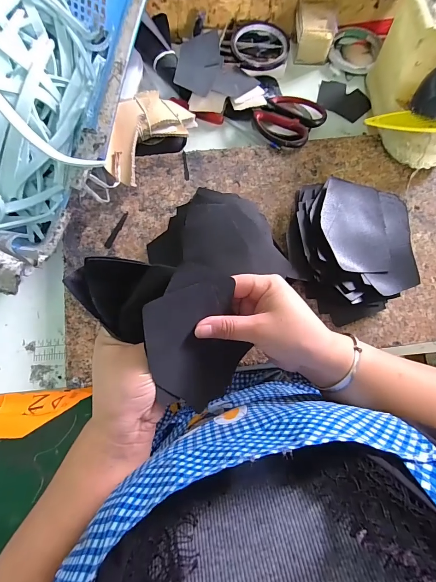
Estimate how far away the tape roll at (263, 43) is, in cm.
48.4
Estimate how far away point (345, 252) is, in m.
0.35
